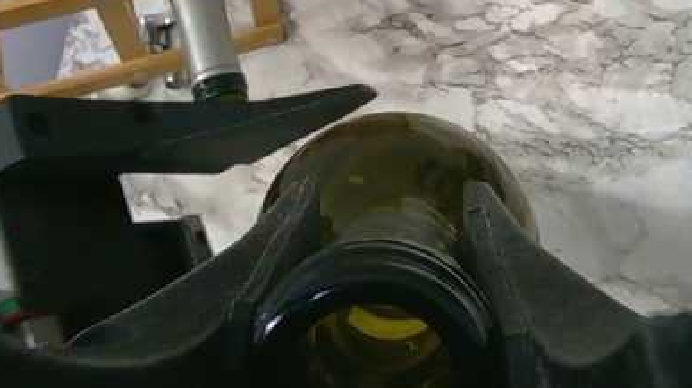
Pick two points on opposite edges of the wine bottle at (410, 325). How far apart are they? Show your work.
Actual span ~ 2.9 cm
Endpoints: (270, 294), (494, 344)
Span in pixels = sqrt((494 - 270)**2 + (344 - 294)**2) = 230 px
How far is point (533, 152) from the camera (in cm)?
43.1
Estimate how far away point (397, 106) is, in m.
0.498
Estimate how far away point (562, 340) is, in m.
0.069
